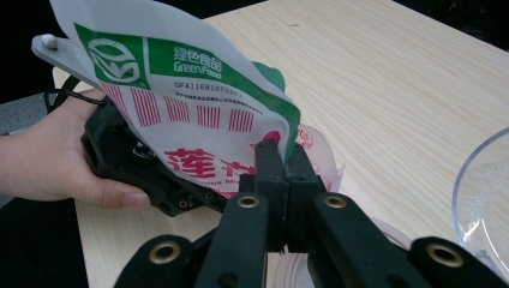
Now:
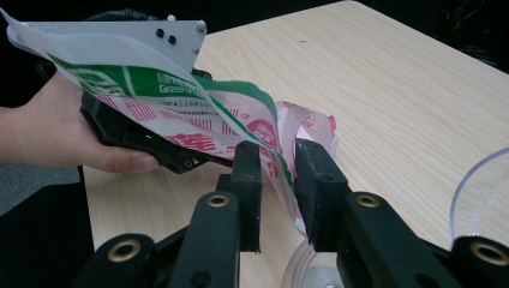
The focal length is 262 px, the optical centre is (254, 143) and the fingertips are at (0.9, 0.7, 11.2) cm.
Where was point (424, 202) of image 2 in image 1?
[423, 186]
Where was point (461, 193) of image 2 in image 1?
[464, 177]
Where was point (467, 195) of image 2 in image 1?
[470, 178]
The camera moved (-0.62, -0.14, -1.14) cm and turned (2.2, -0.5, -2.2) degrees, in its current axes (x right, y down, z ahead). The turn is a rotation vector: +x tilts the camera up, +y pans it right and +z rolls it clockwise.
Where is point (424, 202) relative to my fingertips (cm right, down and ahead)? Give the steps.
Match in image 1: (423, 186)
Lens distortion: small
Without the rotation = (423, 186) rotated by (-2.2, 0.5, 2.2) degrees = (426, 203)
Shift in x = 426 - 424 = 2 px, too small to triangulate
Depth by eye ≈ 26.0 cm
Right of the camera ≈ 17.1 cm
Down from the camera ≈ 5.9 cm
From the fingertips = (right, down, depth) - fingertips = (17.1, 5.9, 26.0) - (0.9, 0.7, 11.2) = (16.2, 5.2, 14.8) cm
Would the fingertips close on that exact spot? no
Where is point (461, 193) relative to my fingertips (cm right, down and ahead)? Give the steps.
Match in image 1: (464, 177)
Lens distortion: small
Without the rotation = (464, 177) rotated by (-2.2, 0.5, 2.2) degrees = (467, 196)
Shift in x = 467 - 461 = 6 px, too small to triangulate
Depth by eye ≈ 12.1 cm
Right of the camera = (x - centre x) · depth / focal length = (461 - 254) · 12.1 / 262 = 9.6 cm
Down from the camera = (y - centre y) · depth / focal length = (193 - 143) · 12.1 / 262 = 2.3 cm
From the fingertips = (right, down, depth) - fingertips = (9.6, 2.3, 12.1) - (0.9, 0.7, 11.2) = (8.7, 1.6, 0.9) cm
Would the fingertips close on that exact spot? no
